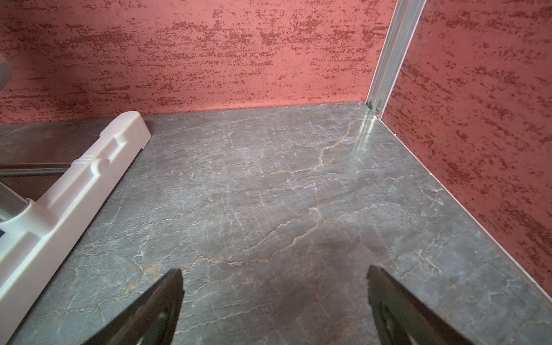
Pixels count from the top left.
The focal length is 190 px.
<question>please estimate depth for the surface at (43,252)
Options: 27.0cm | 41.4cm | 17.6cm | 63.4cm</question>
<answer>17.6cm</answer>
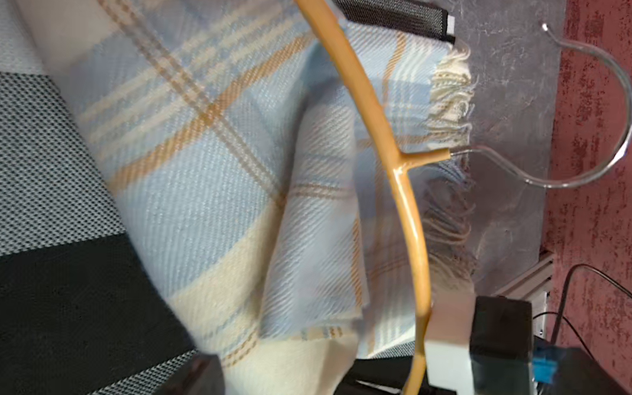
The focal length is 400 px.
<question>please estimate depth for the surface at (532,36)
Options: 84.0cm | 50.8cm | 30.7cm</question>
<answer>50.8cm</answer>
